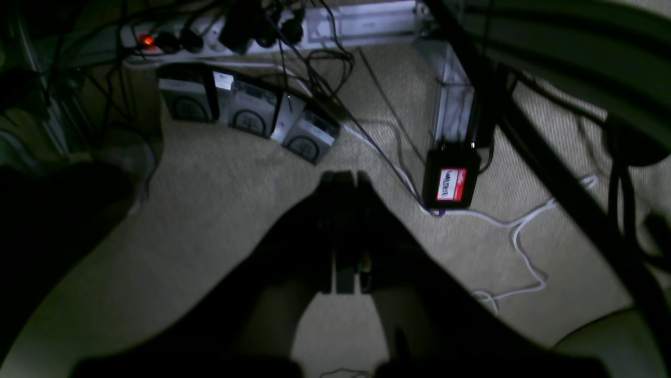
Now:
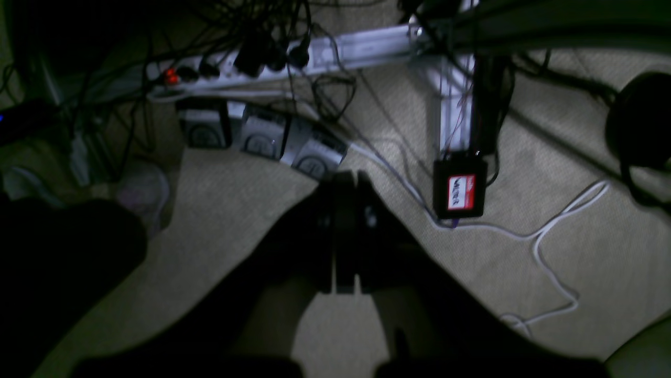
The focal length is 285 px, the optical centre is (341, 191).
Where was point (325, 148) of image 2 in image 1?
[317, 129]
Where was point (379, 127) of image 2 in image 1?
[375, 109]
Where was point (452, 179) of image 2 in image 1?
[443, 172]
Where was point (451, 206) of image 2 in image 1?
[440, 196]
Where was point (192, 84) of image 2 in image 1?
[172, 53]
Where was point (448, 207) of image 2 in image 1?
[437, 197]
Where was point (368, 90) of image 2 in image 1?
[366, 68]
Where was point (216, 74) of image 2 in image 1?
[199, 45]
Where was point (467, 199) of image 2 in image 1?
[456, 192]
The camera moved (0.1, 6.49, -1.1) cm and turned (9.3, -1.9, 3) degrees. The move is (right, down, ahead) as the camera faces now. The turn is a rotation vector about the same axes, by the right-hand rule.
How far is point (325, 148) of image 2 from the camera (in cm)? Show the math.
In image 1: (317, 129)
Lens distortion: small
Without the rotation = (317, 129) rotated by (-9.3, 1.9, -3) degrees = (325, 177)
Disparity in y = 177 - 148 = 29 px
Pixels from centre = 177 - 191 = -14 px
Depth = (focal length * move down - pixels from centre * move ahead) / disparity = (285 * 6.49 - (-14) * (-1.1)) / 29 = (1849.65 - 15.4) / 29 = 1834.25 / 29 = 63.2 cm
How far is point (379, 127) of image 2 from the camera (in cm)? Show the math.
In image 1: (375, 109)
Lens distortion: small
Without the rotation = (375, 109) rotated by (-9.3, 1.9, -3) degrees = (380, 155)
Disparity in y = 155 - 127 = 28 px
Pixels from centre = 155 - 191 = -36 px
Depth = (focal length * move down - pixels from centre * move ahead) / disparity = (285 * 6.49 - (-36) * (-1.1)) / 28 = (1849.65 - 39.6) / 28 = 1810.05 / 28 = 64.6 cm
